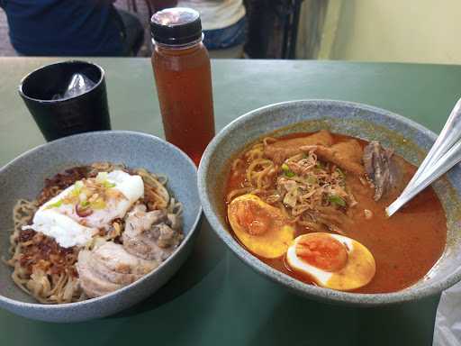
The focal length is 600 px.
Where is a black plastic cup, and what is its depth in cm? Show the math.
Position in the image: (68, 107)
Opposite edges: (19, 86), (108, 111)
Size in pixels = sqrt((108 - 19)^2 + (111 - 86)^2) = 92 px
Real size ≈ 8.3 cm
Distance from the camera = focal length * real size / size in pixels = 600 * 8.3 / 92 = 54.1 cm
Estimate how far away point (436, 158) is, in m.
0.458
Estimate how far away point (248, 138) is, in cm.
50.4
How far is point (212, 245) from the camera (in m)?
0.504
